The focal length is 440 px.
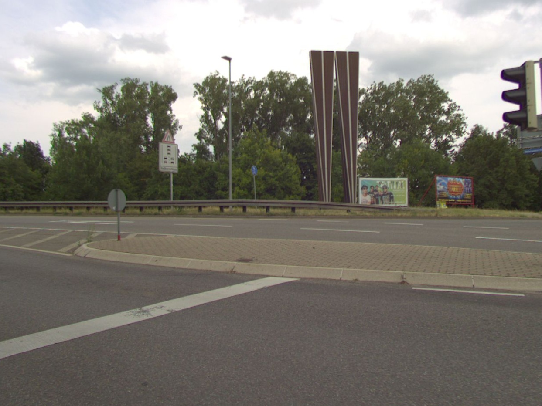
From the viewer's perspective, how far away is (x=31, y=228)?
1813 cm

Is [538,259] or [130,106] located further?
[130,106]

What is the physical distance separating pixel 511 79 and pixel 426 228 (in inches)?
344

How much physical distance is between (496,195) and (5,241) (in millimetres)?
68003

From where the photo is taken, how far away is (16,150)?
75714 millimetres

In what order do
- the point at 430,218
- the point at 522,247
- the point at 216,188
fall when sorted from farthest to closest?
the point at 216,188 > the point at 430,218 > the point at 522,247

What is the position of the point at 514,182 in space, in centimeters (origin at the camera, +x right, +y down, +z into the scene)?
(3762, -313, 6607)

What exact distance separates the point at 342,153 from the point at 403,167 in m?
36.2

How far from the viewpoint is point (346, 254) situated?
8.68 meters

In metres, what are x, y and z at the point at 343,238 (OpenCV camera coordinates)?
(2.12, 1.02, 12.64)

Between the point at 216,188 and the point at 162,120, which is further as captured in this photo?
the point at 162,120

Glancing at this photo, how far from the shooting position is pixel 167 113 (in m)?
76.3

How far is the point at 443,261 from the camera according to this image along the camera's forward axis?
7.58 meters

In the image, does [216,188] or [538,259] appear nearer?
[538,259]

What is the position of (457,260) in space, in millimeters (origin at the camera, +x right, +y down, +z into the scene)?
(3333, 1001, 7725)

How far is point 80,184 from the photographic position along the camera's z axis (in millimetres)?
62618

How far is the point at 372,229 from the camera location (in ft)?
50.3

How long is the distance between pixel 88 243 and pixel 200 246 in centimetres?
347

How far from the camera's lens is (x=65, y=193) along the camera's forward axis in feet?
206

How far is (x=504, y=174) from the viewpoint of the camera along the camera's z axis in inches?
2648

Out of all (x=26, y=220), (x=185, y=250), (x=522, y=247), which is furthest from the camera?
(x=26, y=220)

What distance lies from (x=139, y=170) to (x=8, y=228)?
54843mm

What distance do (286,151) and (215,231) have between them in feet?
207
